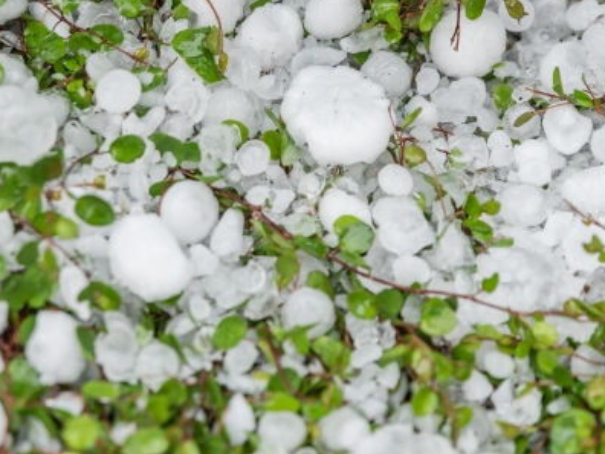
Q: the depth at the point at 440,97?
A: 43.6 centimetres
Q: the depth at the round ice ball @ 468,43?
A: 43.6 centimetres
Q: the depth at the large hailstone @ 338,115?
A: 40.6 centimetres
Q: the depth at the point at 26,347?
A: 36.6 centimetres
